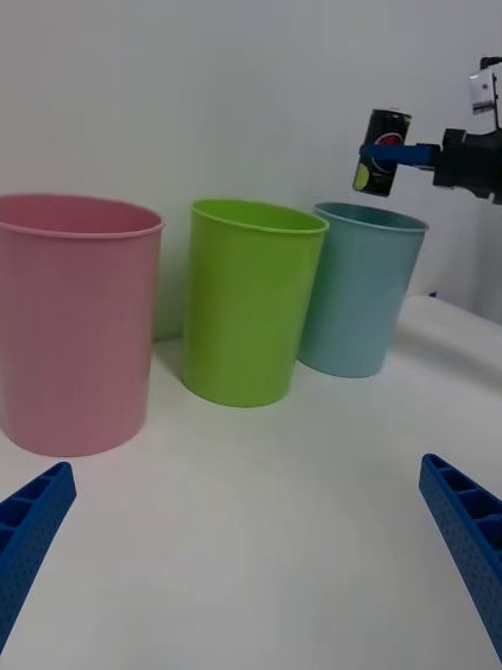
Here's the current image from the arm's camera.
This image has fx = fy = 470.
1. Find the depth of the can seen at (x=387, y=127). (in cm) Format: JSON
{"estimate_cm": 52.1}
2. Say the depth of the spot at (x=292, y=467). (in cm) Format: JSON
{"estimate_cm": 45.5}
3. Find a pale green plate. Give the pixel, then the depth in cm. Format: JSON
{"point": null, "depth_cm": null}
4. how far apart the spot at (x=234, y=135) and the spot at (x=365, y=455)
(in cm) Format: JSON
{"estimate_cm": 41.9}
